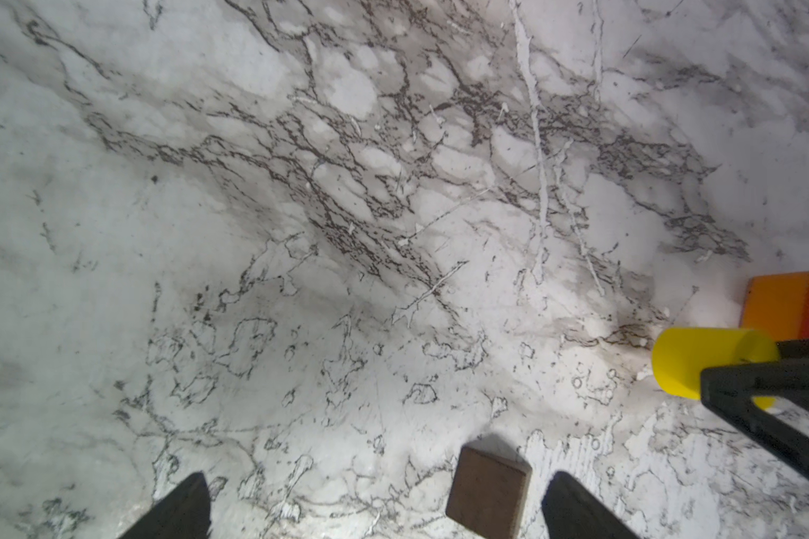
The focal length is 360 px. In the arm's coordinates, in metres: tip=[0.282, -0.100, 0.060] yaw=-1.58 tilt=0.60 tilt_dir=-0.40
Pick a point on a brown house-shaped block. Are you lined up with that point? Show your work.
Brown house-shaped block: pixel (486, 496)
Going straight down, the gripper lands at: (335, 433)
Offset right in the picture ≈ 0.063 m
Offset up in the picture ≈ -0.026 m
Picture right, in the arm's axes = (cos(yaw), sin(yaw)) = (cos(-1.58), sin(-1.58)) = (-0.009, -1.000)
Picture up, in the arm's axes = (-sin(yaw), cos(yaw)) = (1.000, -0.009)
Move = offset right × picture right + offset up × picture up = 0.063 × (-0.009, -1.000) + (-0.026) × (1.000, -0.009) = (-0.027, -0.063) m
Target = tip + move = (0.282, -0.100) + (-0.027, -0.063) = (0.255, -0.163) m
Length of the move = √((-0.027)² + (-0.063)²) = 0.069 m
Lined up (within 0.02 m)? 0.069 ≥ 0.02, so no
